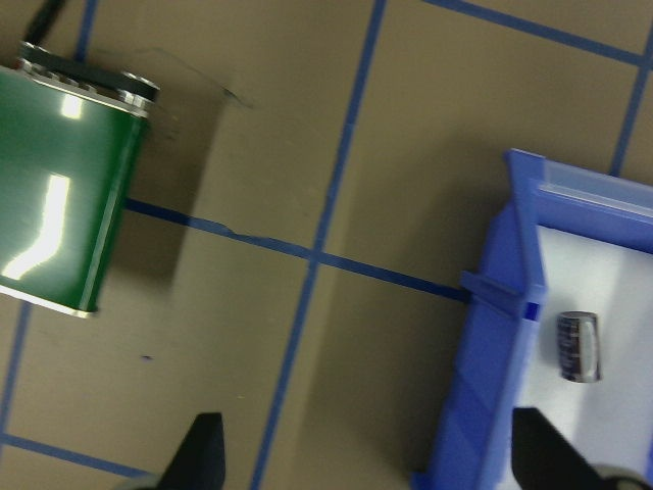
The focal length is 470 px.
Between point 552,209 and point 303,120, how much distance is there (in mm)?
219

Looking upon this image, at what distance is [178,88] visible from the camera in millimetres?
408

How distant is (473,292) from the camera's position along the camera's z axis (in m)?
0.39

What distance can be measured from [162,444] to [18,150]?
279 millimetres

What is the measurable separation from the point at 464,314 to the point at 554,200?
128mm

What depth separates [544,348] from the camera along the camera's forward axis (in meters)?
0.42

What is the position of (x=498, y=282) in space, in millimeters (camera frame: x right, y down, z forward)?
(126, 31, 358)

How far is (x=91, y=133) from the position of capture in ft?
1.13

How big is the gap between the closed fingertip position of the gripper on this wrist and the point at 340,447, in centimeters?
30.4

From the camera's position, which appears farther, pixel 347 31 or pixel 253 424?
pixel 253 424

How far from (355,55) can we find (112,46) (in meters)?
0.21

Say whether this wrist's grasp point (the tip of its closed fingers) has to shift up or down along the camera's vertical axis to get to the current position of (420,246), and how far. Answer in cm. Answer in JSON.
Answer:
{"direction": "up", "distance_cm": 5.6}

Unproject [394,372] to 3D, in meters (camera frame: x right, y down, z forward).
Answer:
(0.056, 0.119, 0.430)

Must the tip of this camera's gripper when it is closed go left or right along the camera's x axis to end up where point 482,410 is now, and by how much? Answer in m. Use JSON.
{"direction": "right", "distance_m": 0.097}

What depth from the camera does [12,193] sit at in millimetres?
348

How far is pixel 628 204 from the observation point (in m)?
0.35

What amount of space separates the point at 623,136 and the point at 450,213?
0.549 feet

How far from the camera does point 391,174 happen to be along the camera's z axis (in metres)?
0.42

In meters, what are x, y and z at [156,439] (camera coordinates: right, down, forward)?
(-0.162, 0.182, 0.433)

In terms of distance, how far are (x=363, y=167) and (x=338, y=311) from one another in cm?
13.1

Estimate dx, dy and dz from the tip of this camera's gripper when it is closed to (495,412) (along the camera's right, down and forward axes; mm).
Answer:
(98, 55, 156)

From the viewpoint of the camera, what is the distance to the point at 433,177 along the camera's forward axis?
417 mm

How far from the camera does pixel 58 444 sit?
433 millimetres
